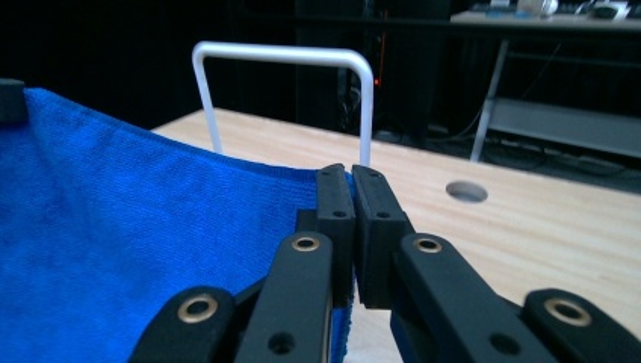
how much farther is pixel x=428, y=139 compared to pixel x=531, y=94
Answer:
0.30 m
camera to pixel x=548, y=274 longer than camera to pixel x=588, y=141?
Answer:
Nope
distance camera pixel x=244, y=136
Answer:
0.58 m
Compute the depth of pixel x=164, y=77 in camera coordinates.
Answer:
1.34 m
camera to pixel x=483, y=248 distance pls
Answer:
0.33 m
Distance, pixel x=531, y=94 to pixel x=548, y=274?
Answer:
1.73 m
